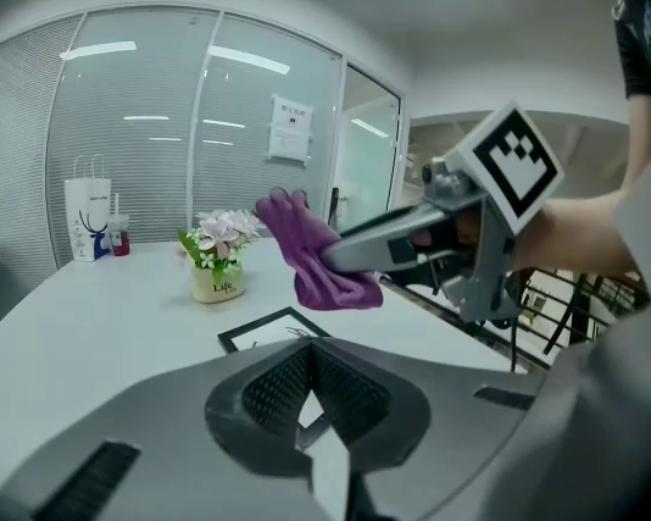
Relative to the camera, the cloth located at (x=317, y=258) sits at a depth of 15.9 cm.
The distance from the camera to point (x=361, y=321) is 37.0 cm.
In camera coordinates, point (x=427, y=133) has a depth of 280.1 cm.
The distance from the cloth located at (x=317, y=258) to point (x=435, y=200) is 10.7 cm.
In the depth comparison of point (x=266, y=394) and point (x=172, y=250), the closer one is point (x=266, y=394).
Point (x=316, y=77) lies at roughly 109.4 cm from the camera.
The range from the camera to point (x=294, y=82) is 102.5 cm.
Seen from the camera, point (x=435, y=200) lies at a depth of 12.8 cm.
